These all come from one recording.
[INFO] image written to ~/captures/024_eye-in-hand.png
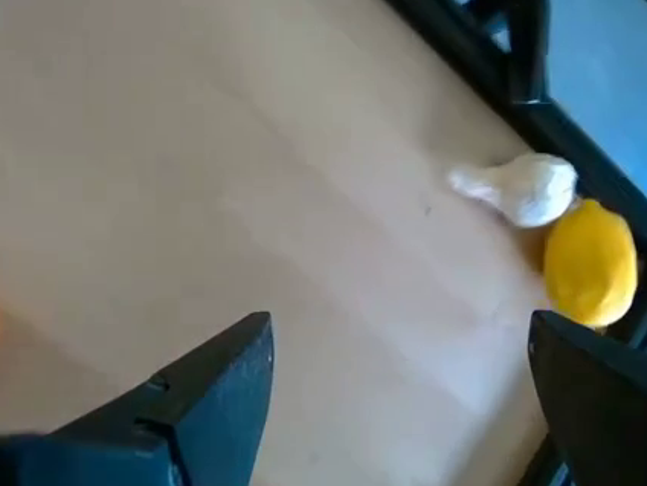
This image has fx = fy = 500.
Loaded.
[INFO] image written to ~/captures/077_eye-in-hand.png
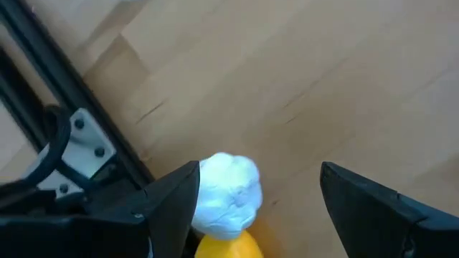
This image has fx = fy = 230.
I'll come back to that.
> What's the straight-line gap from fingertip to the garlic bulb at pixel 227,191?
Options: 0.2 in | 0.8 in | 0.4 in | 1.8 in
1.8 in
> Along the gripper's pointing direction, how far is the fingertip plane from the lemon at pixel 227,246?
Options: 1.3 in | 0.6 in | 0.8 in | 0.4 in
1.3 in
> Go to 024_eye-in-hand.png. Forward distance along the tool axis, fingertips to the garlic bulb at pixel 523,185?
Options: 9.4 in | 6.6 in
6.6 in
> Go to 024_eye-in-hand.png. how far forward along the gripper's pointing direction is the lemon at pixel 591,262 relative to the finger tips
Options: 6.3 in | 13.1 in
6.3 in
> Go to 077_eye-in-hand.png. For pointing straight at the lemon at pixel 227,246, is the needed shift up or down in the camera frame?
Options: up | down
down
